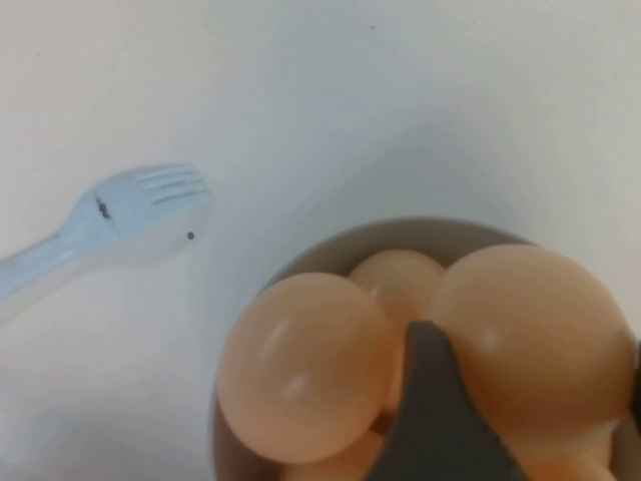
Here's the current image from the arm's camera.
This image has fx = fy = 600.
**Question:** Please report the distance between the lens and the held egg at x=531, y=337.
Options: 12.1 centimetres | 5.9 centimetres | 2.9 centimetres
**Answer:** 12.1 centimetres

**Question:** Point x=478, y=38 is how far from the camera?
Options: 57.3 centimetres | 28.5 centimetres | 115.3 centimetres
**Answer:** 28.5 centimetres

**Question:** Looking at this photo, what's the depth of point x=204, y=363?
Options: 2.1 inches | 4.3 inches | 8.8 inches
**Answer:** 8.8 inches

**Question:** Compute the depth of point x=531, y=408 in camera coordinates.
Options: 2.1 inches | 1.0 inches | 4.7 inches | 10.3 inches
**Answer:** 4.7 inches

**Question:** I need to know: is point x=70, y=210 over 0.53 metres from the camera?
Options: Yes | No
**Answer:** No

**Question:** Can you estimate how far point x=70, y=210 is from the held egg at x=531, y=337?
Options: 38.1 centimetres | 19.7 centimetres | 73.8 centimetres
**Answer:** 19.7 centimetres

